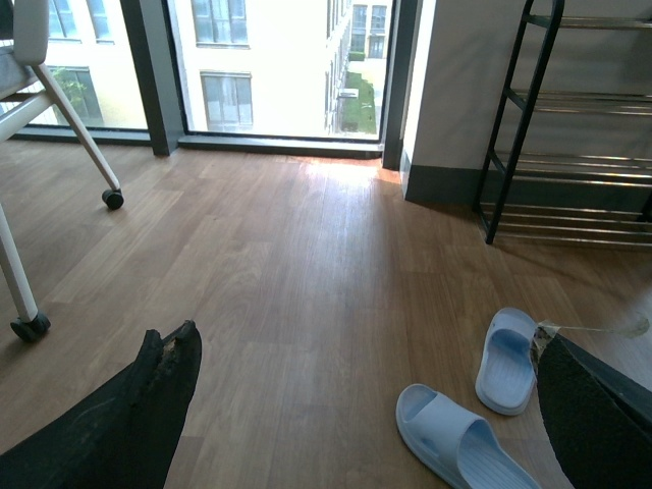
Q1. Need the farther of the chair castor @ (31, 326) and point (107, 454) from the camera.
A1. the chair castor @ (31, 326)

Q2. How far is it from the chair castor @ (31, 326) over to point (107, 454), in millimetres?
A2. roughly 866 millimetres

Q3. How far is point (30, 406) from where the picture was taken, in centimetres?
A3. roughly 64.3 centimetres

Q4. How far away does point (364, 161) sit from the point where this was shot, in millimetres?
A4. roughly 1539 millimetres

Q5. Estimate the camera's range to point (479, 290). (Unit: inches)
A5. roughly 35.3 inches

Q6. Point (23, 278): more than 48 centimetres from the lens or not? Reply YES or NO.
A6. YES

